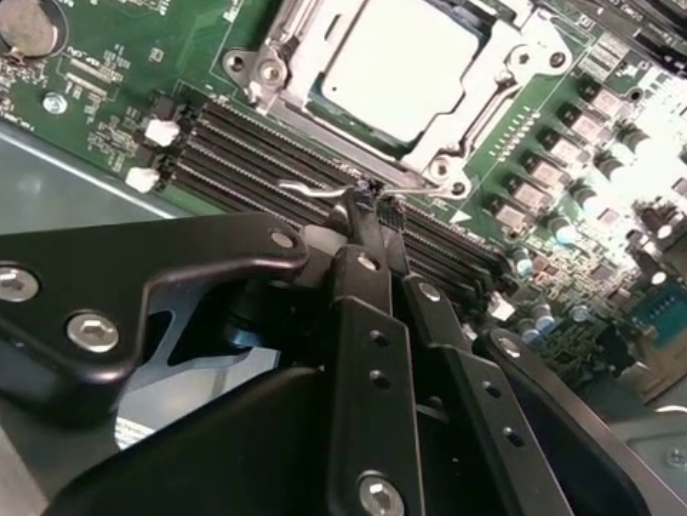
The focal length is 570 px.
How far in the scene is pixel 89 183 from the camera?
8.37 inches

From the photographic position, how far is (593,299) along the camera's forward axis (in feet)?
0.813

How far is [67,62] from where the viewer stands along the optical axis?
194 mm

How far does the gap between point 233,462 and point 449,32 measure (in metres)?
0.157

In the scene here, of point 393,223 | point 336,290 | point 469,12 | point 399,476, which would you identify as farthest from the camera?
point 469,12

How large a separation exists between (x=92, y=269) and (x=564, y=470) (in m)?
0.085

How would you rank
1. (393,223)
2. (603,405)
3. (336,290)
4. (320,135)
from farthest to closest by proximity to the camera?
(603,405) > (320,135) > (393,223) > (336,290)

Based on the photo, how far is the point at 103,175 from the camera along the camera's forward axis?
0.705ft

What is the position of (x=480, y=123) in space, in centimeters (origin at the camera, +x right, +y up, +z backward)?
(4.8, 4.7, -19.9)

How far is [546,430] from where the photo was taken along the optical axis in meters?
0.104

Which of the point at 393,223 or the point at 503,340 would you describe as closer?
the point at 503,340

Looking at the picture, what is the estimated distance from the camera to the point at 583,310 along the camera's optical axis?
24.9 centimetres

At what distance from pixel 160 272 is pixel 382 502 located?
1.90 inches

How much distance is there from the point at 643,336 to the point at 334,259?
189 millimetres

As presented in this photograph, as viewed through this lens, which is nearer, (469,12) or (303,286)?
(303,286)

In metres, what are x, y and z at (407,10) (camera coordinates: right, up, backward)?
(0.020, 0.078, -0.178)

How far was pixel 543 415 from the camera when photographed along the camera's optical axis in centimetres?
10.6

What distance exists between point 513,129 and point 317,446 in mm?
165

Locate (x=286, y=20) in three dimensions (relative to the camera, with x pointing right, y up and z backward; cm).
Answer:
(-1.8, 7.6, -18.1)

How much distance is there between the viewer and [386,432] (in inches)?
2.93

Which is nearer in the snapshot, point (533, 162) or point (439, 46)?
point (439, 46)

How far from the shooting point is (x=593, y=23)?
0.612 feet
